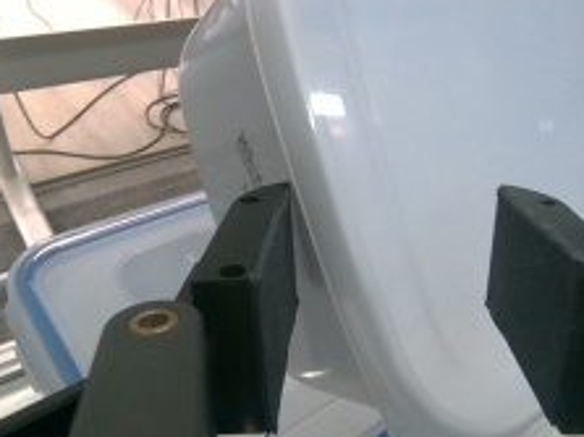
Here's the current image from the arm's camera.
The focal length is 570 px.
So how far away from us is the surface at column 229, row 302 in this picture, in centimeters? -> I'd estimate 8.0 centimeters.
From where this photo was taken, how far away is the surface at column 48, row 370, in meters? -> It's 0.166 meters away.
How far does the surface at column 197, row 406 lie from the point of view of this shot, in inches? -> About 2.4 inches.
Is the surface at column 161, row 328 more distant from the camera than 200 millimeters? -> no
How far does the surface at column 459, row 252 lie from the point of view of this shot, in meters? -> That's 0.131 meters.
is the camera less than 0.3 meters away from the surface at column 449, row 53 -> yes
